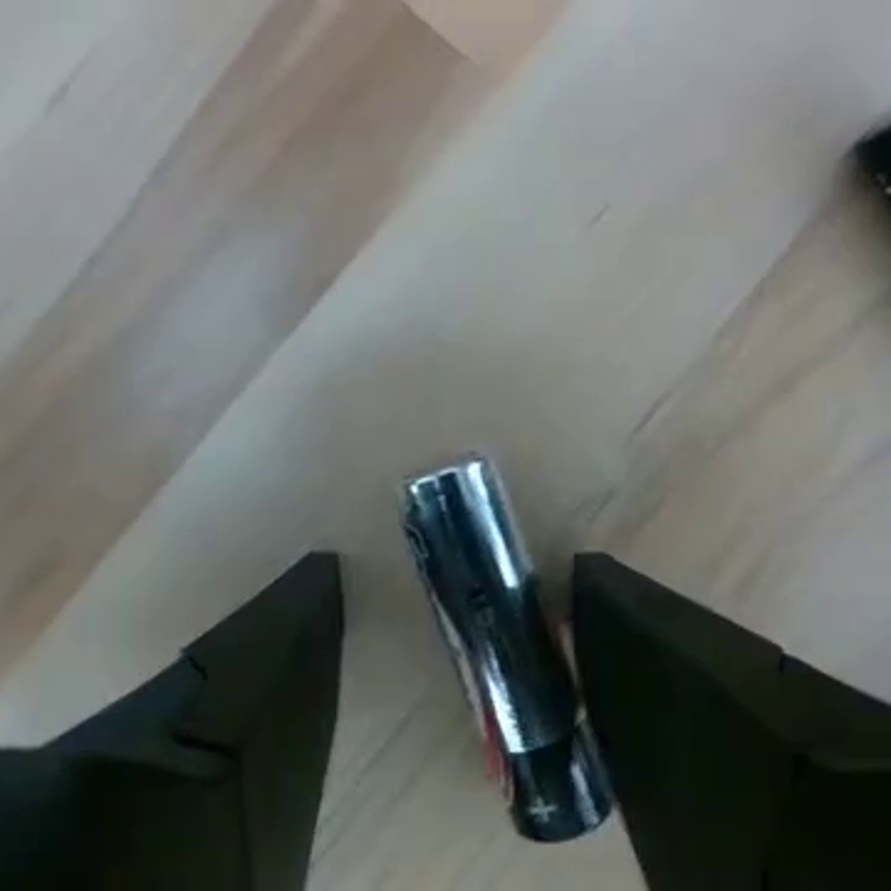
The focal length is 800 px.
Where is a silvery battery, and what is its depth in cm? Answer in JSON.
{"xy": [501, 649], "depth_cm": 8.9}
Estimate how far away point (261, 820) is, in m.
0.07
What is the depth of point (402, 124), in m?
0.08
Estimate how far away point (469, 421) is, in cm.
8.9
